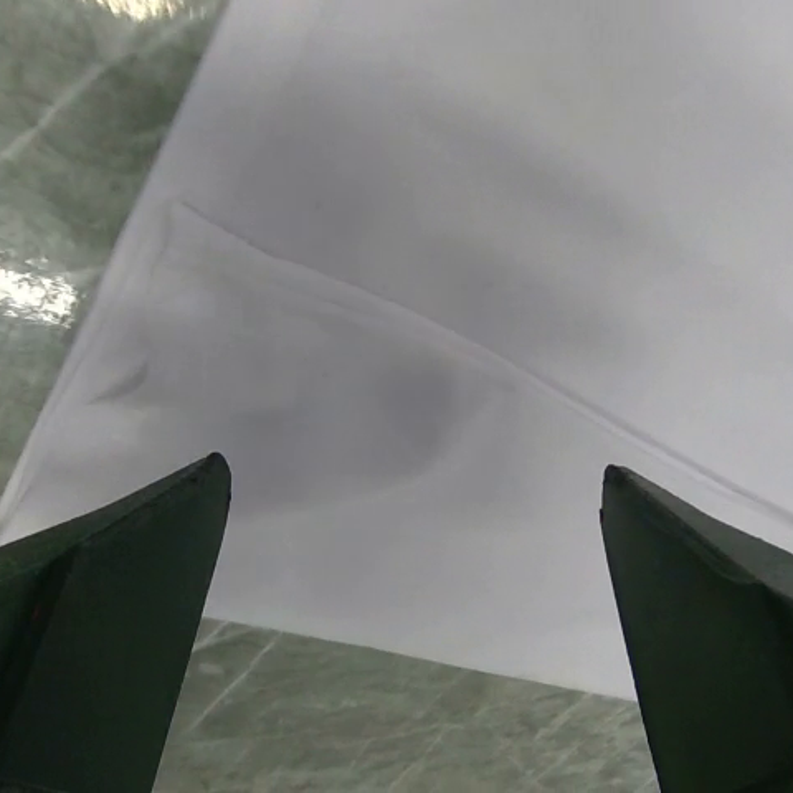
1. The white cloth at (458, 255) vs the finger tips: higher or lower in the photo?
higher
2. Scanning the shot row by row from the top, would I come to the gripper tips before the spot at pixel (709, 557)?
yes
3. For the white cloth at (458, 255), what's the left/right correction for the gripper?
11 millimetres to the right
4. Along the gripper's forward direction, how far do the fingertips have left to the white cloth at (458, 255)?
approx. 73 millimetres
